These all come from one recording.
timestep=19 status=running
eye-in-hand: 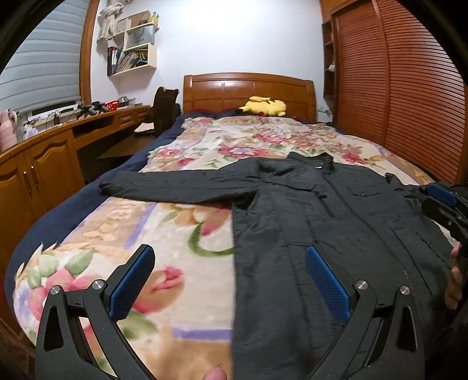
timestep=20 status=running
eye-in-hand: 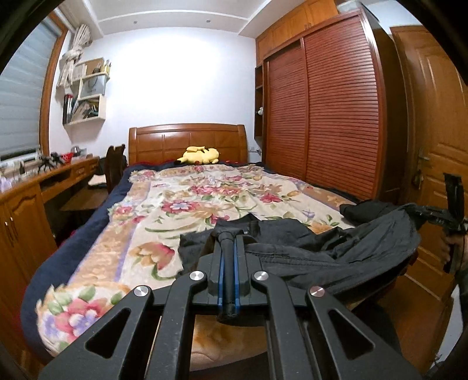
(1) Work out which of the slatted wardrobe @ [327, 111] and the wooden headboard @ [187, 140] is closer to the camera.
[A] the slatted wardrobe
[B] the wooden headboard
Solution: [A]
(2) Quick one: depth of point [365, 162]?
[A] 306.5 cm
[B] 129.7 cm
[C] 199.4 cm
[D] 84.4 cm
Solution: [D]
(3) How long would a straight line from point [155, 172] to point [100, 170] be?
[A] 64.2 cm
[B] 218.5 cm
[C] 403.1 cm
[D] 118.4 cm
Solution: [A]
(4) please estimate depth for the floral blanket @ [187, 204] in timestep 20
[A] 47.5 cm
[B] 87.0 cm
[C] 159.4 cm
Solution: [B]
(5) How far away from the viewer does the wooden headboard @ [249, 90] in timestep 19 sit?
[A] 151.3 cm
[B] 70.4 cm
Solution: [A]
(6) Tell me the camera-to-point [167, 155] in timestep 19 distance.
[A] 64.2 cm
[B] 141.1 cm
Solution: [A]
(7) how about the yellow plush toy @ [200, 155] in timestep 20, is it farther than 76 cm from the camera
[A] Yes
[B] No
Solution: [A]
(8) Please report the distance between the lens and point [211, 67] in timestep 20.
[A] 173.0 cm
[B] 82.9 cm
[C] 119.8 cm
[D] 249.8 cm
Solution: [A]
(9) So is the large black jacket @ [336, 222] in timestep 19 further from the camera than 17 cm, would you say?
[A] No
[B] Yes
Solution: [B]
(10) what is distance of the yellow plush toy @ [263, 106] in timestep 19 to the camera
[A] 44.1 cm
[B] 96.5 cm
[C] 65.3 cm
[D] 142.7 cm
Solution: [D]
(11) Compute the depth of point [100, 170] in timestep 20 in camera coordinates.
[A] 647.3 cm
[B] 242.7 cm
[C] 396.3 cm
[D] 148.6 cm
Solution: [D]
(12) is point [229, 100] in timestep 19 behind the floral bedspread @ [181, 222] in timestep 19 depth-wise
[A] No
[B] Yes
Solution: [B]
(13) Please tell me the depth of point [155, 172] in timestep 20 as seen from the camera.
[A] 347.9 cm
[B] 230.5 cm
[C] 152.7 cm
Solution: [C]
